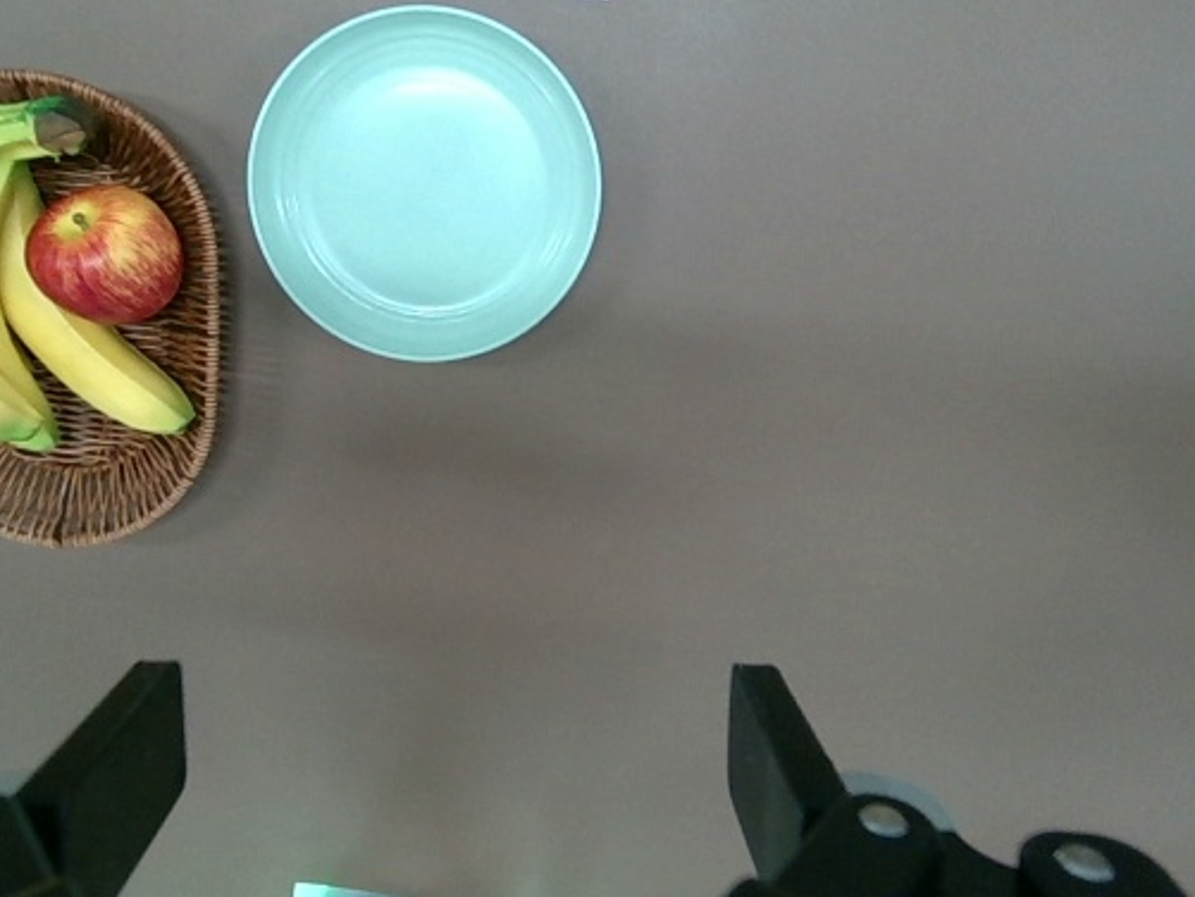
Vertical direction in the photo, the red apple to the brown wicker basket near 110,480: down.
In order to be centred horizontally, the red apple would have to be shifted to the right.
